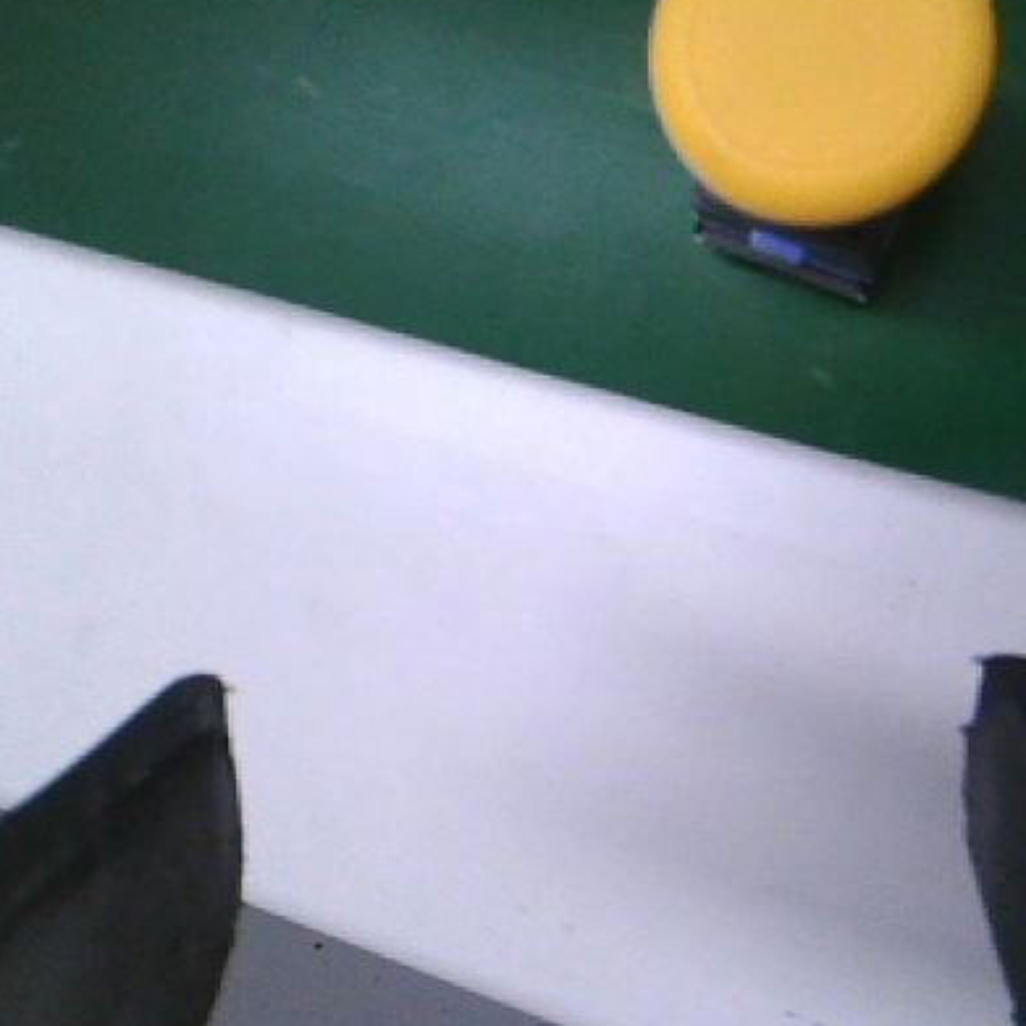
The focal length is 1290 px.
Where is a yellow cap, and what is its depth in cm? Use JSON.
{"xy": [825, 24], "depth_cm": 14.4}
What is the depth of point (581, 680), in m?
0.295
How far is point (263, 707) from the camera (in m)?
0.307
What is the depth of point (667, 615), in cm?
29.1
